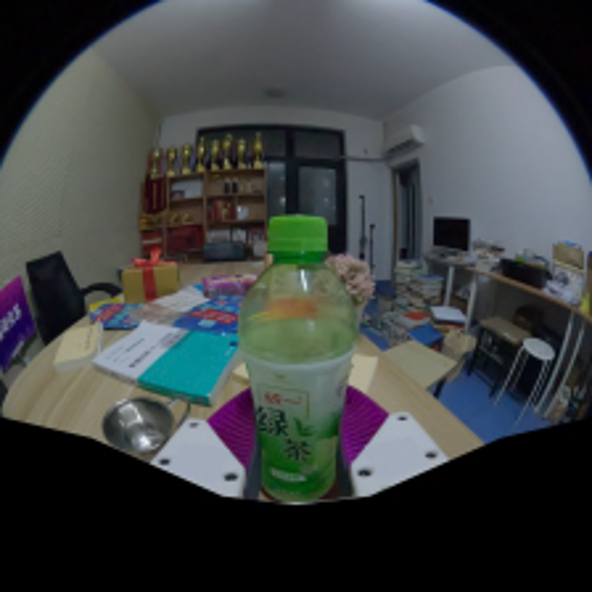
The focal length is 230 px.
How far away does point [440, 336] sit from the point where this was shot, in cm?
152 cm.
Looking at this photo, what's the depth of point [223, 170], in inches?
101 in.
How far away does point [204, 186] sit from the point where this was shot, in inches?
99 in.
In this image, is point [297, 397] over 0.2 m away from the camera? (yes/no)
No.
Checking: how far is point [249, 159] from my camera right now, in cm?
270 cm.
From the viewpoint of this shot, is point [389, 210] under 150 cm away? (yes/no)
No.
